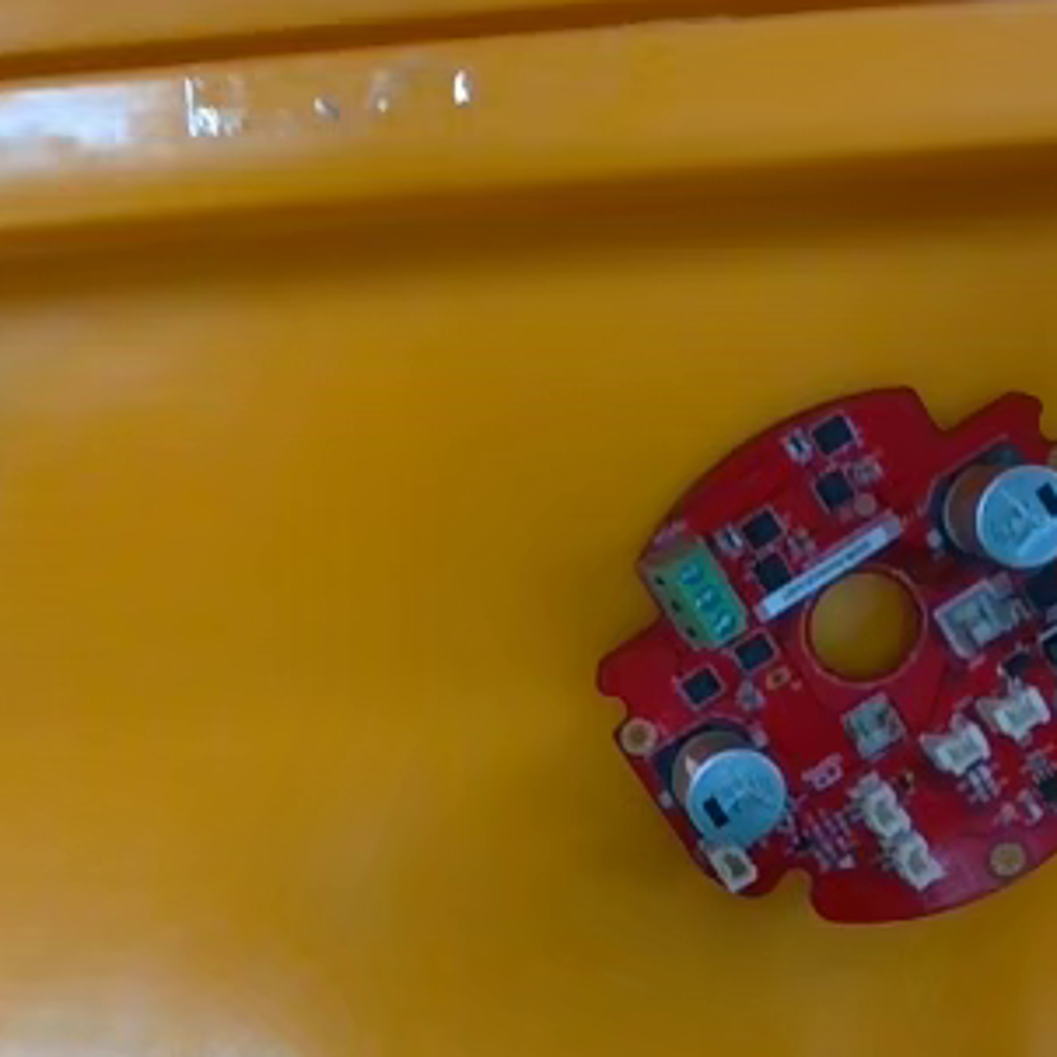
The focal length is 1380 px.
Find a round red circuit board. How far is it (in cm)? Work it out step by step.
Position in the image: (880, 659)
Edges: (757, 439), (1021, 880)
Apparent size = sqrt((1021 - 757)**2 + (880 - 439)**2) = 514 px
Actual size ~ 9.1 cm
Distance from the camera = focal length * actual size / apparent size = 1380 * 9.1 / 514 = 24.4 cm
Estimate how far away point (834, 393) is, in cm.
22.8
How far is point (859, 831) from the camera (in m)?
0.239
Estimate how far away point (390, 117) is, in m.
0.150
